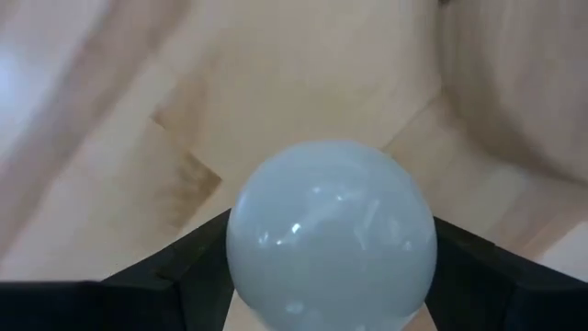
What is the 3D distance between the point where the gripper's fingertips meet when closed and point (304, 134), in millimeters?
47

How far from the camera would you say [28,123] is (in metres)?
0.149

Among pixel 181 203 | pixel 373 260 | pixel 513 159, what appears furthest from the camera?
pixel 181 203

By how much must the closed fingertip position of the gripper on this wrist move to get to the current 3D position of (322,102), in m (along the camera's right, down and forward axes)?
(0.002, -0.049, 0.028)

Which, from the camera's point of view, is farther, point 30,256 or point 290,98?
point 30,256

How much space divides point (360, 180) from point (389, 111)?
7.5cm

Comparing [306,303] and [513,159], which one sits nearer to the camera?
[306,303]

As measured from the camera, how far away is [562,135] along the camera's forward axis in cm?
10.2

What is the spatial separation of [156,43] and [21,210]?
11.8 centimetres

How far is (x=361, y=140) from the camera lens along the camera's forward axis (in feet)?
0.459

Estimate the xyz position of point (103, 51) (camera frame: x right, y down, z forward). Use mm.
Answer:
(-92, -55, 140)

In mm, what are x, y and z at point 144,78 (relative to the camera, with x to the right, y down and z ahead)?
(-72, -43, 141)

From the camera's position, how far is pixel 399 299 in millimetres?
71

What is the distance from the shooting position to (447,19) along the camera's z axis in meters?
0.120

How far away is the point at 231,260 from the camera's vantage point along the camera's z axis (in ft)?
0.256

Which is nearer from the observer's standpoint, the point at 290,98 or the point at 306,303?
the point at 306,303

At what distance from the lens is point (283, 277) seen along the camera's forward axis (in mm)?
70

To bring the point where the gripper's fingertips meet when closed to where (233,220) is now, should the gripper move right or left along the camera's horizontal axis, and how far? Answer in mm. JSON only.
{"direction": "left", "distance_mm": 27}

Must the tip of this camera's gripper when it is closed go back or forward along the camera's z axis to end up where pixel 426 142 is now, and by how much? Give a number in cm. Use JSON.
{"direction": "forward", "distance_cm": 2.8}

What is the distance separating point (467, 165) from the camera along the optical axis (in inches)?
5.46

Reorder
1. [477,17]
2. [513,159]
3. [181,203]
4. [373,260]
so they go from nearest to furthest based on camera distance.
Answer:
[373,260] → [477,17] → [513,159] → [181,203]

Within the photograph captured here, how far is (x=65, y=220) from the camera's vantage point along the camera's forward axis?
15.9cm

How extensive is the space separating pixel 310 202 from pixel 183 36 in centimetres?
11.0

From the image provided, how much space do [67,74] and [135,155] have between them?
0.163ft

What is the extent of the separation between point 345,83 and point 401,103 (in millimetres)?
27

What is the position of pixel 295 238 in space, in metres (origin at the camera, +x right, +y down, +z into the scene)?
(0.000, 0.016, 0.069)
